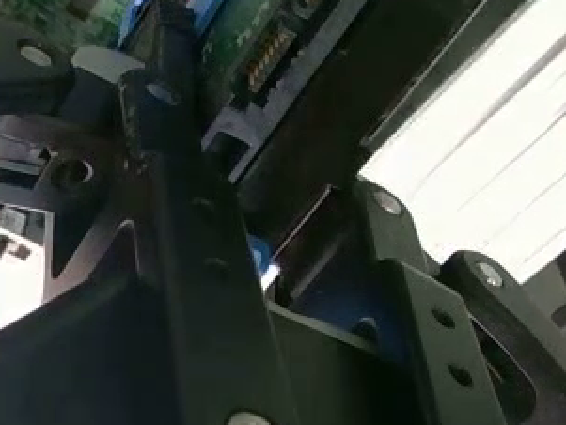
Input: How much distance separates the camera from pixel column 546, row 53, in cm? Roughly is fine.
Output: 50 cm
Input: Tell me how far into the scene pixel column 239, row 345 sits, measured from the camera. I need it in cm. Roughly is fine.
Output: 8 cm
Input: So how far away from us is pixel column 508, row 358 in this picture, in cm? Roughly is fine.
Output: 12 cm
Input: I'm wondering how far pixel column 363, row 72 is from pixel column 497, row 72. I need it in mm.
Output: 406 mm
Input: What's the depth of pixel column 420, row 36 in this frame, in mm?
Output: 119 mm
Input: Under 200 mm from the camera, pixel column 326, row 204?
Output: Yes
